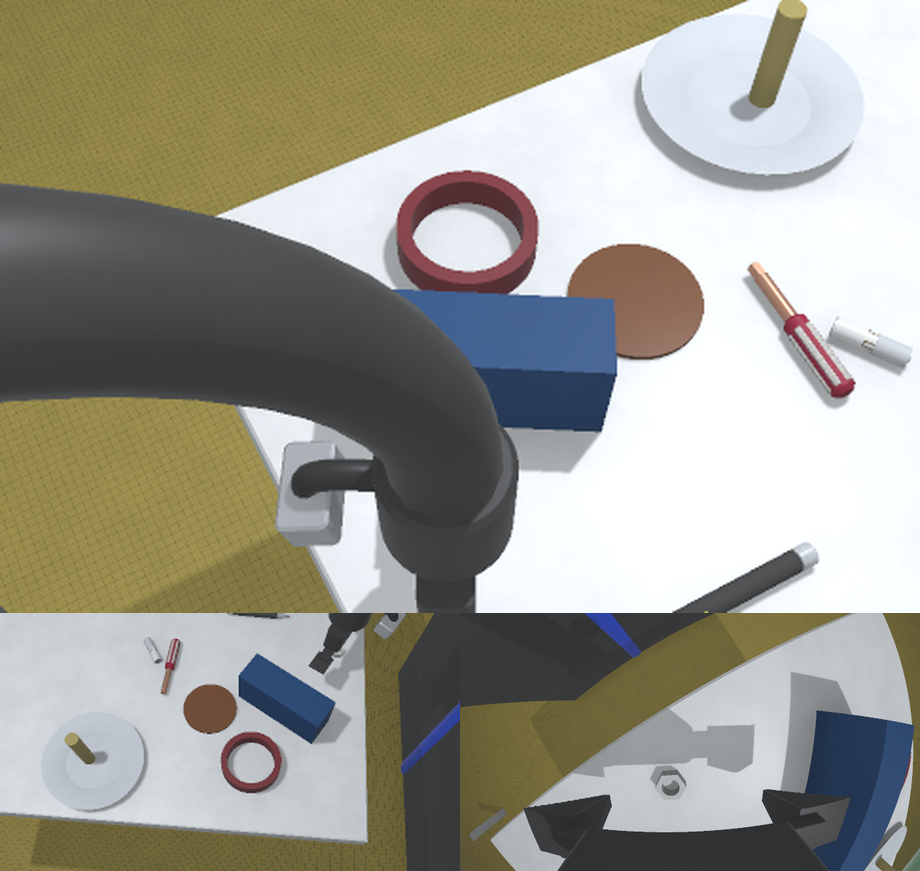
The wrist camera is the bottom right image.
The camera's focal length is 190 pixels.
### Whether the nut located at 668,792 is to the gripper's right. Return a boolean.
false

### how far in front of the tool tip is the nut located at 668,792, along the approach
about 23 mm

